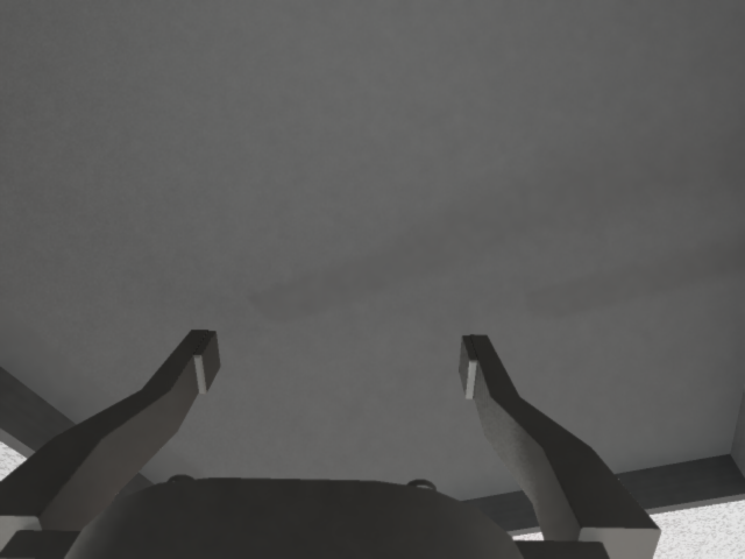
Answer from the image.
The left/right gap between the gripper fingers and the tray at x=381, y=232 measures 1.2 cm to the right.
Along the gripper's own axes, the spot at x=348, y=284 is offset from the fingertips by 0.3 cm to the right, 1.7 cm up and 0.8 cm forward.
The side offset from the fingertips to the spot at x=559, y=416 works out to 8.1 cm to the right.
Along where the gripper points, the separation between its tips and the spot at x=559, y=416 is 3.1 cm.
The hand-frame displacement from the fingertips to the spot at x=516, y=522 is 7.3 cm to the right, 10.9 cm down and 3.6 cm forward.
